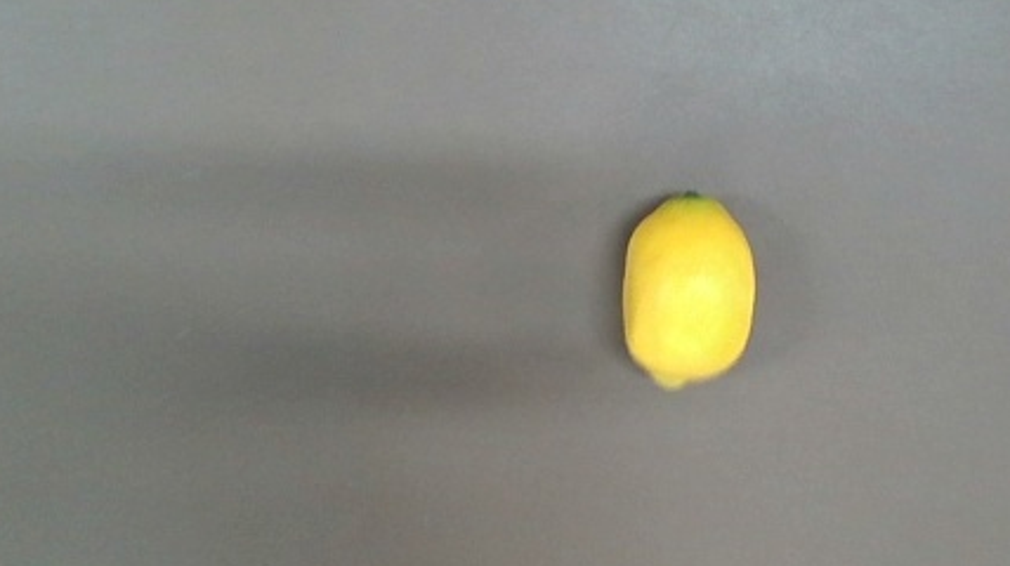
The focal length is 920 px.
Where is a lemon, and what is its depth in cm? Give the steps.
Pixel: (692, 284)
Opposite edges: (689, 194), (689, 383)
Size in the image = 383 - 194 = 189 px
Physical size: about 8.6 cm
Distance from the camera = focal length * physical size / size in the image = 920 * 8.6 / 189 = 41.9 cm
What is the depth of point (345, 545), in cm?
49.1
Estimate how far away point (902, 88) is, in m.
0.428
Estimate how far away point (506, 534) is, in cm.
48.8
